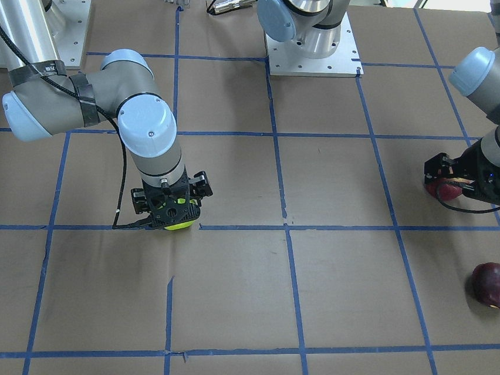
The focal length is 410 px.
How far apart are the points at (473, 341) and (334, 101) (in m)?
0.592
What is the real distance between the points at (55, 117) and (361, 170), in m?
0.682
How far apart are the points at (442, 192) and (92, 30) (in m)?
0.961
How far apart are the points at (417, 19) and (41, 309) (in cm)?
125.1
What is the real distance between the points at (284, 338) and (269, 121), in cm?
49.4
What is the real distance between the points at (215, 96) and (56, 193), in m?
0.445
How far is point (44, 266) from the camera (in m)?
0.800
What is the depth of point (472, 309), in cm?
79.8
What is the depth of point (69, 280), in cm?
79.3
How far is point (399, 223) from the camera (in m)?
0.880
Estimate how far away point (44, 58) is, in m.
0.579
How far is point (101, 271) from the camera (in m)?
0.803
